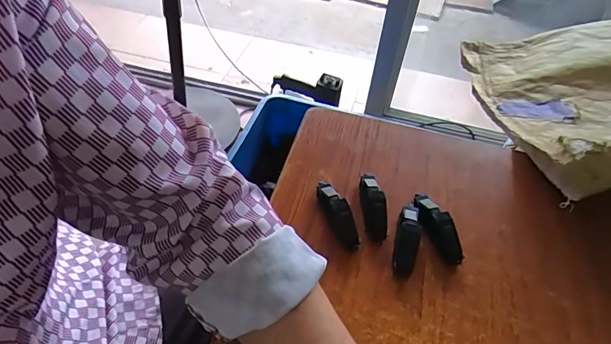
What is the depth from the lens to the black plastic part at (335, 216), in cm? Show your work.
Opposite edges: (323, 181), (354, 250)
True span across the view ≈ 7.3 cm
Apparent span = √((354 - 323)² + (250 - 181)²) = 76 px
Focal length ≈ 410 px
Distance from the camera = focal length × true span / apparent span = 410 × 7.3 / 76 = 39.4 cm
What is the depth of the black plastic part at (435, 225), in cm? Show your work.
Opposite edges: (417, 193), (460, 264)
True span across the view ≈ 7.9 cm
Apparent span = √((460 - 417)² + (264 - 193)²) = 83 px
Distance from the camera = focal length × true span / apparent span = 410 × 7.9 / 83 = 39.0 cm
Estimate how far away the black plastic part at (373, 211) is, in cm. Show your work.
Opposite edges: (369, 173), (379, 242)
True span across the view ≈ 6.8 cm
Apparent span = √((379 - 369)² + (242 - 173)²) = 70 px
Distance from the camera = focal length × true span / apparent span = 410 × 6.8 / 70 = 39.8 cm
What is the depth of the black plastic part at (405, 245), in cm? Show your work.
Opposite edges: (412, 204), (401, 277)
True span across the view ≈ 6.9 cm
Apparent span = √((412 - 401)² + (277 - 204)²) = 74 px
Distance from the camera = focal length × true span / apparent span = 410 × 6.9 / 74 = 38.2 cm
